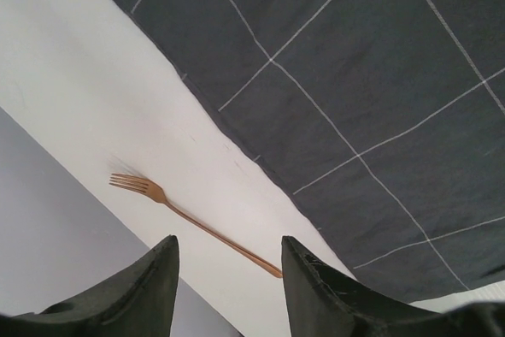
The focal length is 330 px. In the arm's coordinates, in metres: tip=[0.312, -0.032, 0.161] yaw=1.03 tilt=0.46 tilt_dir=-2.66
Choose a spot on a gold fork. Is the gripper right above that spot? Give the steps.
Gold fork: at (130, 182)
Spot straight below the gripper: (301, 126)
Gap right in the image ≈ -0.179 m
Gap up in the image ≈ -0.095 m
Image right, in the arm's axes = (cos(yaw), sin(yaw)) = (cos(1.03), sin(1.03)) = (0.515, 0.857)
Image up, in the arm's axes = (-sin(yaw), cos(yaw)) = (-0.857, 0.515)
Move = gap right × image right + gap up × image up = -0.179 × (0.515, 0.857) + (-0.095) × (-0.857, 0.515) = (-0.011, -0.202) m
Goal = tip + move = (0.312, -0.032) + (-0.011, -0.202) = (0.301, -0.234) m
Length of the move = √((-0.011)² + (-0.202)²) = 0.202 m
Lined up (within 0.02 m)? 0.202 ≥ 0.02, so no
